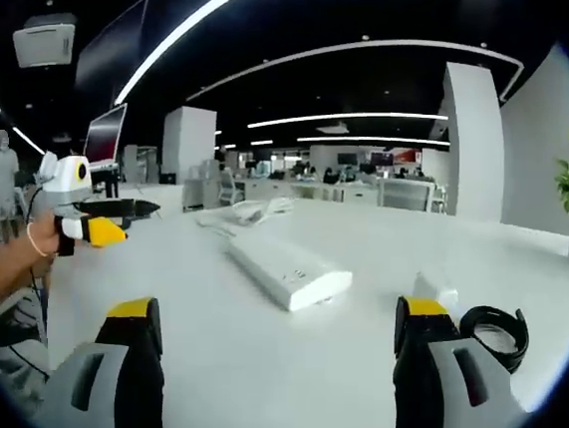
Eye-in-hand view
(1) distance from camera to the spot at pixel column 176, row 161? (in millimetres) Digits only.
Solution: 4204
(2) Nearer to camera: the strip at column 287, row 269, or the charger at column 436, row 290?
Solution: charger
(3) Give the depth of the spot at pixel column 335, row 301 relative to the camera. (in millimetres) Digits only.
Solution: 218
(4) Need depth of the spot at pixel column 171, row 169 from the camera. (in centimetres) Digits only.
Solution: 431.6
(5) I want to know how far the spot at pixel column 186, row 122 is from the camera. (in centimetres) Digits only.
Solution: 414.9
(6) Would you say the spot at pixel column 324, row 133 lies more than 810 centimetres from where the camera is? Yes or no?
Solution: No
